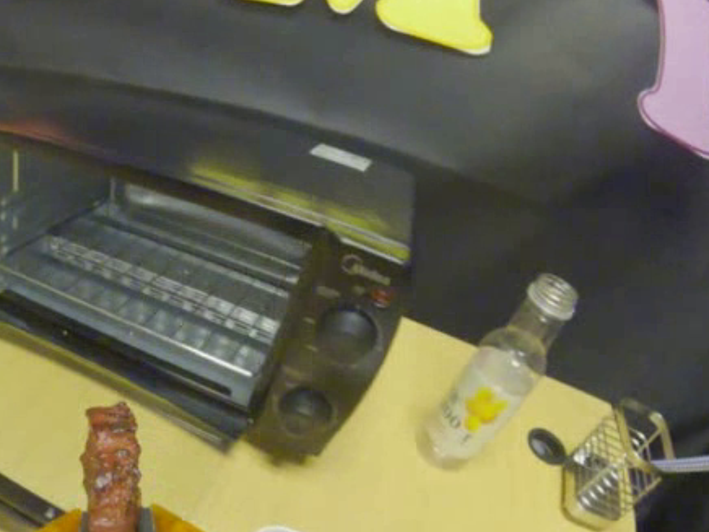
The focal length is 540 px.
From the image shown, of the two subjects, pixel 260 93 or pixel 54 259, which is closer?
pixel 54 259

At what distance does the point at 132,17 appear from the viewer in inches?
23.67

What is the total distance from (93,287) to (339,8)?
49.2 cm

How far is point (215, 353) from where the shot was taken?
0.411m

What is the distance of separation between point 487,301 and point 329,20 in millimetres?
471

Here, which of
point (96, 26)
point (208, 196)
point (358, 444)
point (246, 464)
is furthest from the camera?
point (96, 26)

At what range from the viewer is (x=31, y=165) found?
381mm

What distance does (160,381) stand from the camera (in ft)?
1.243

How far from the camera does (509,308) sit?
0.754m

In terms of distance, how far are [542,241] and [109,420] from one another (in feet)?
2.253

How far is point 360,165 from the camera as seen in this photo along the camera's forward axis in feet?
1.540

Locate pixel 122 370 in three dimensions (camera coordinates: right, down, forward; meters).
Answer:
(-0.178, 0.094, 0.370)

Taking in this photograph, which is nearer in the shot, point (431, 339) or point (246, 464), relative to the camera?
point (246, 464)

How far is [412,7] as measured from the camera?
0.597 m

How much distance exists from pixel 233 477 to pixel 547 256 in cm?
55.3

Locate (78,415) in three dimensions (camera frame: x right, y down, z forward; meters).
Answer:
(-0.202, 0.131, 0.338)

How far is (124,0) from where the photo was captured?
0.589 meters
